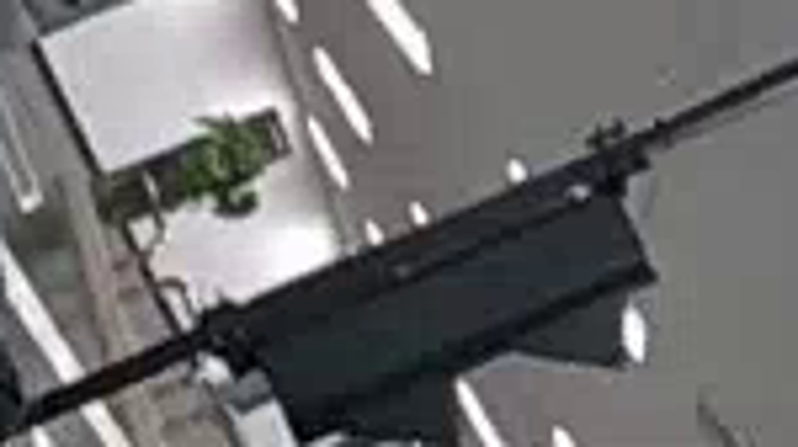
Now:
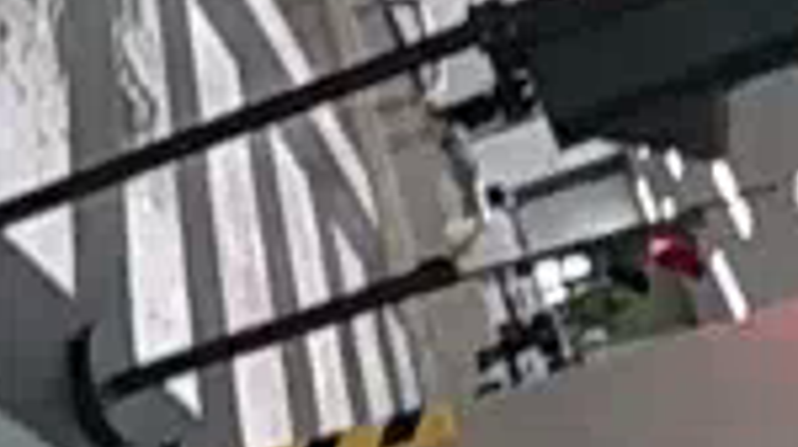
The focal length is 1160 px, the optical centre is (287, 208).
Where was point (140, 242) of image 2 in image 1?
out of view
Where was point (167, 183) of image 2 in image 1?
out of view
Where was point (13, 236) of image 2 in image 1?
out of view
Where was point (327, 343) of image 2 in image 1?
out of view
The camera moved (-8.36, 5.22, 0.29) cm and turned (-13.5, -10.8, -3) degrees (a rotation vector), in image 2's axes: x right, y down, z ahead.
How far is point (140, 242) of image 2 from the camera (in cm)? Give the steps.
Match in image 1: out of view, so can't triangulate
Estimated depth ≈ 339.2 cm
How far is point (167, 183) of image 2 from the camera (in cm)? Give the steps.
Match in image 1: out of view, so can't triangulate
Estimated depth ≈ 382.2 cm
